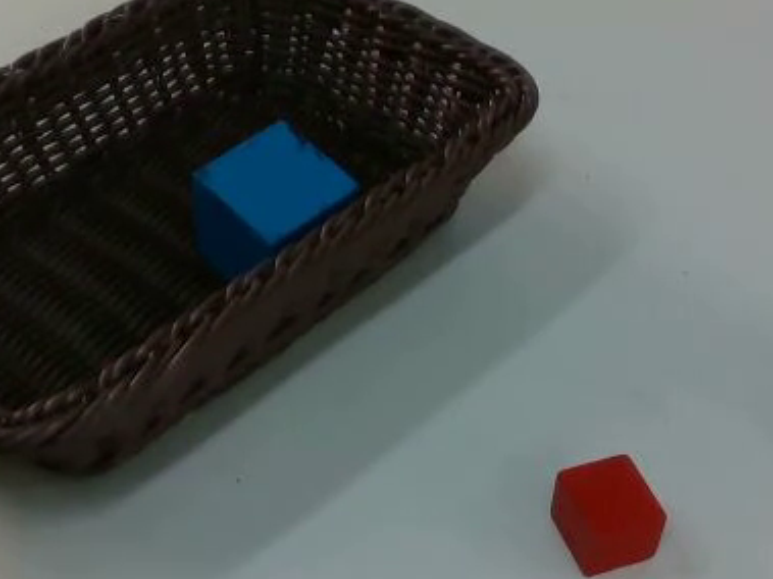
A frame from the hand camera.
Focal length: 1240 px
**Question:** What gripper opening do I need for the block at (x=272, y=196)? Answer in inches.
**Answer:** It's about 2.6in across.

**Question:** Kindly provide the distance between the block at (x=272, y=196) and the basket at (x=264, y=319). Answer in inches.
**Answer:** roughly 2.2in

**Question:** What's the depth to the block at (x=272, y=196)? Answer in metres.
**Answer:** Somewhere near 0.496m.

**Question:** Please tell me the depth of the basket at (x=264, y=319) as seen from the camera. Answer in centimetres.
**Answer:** I'd say 47.2cm.

